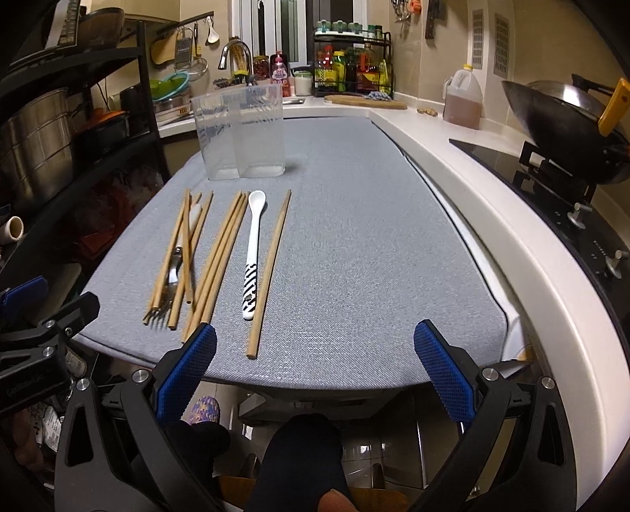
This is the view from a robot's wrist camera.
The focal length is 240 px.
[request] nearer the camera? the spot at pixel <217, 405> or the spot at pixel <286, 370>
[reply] the spot at pixel <286, 370>
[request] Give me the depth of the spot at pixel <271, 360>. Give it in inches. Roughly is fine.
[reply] Estimated at 6 inches.
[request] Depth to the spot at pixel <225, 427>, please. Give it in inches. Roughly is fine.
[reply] Approximately 26 inches.
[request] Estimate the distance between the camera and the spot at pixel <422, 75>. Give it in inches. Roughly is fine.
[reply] 27 inches.
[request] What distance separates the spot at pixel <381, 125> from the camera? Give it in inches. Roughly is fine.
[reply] 23 inches from the camera.
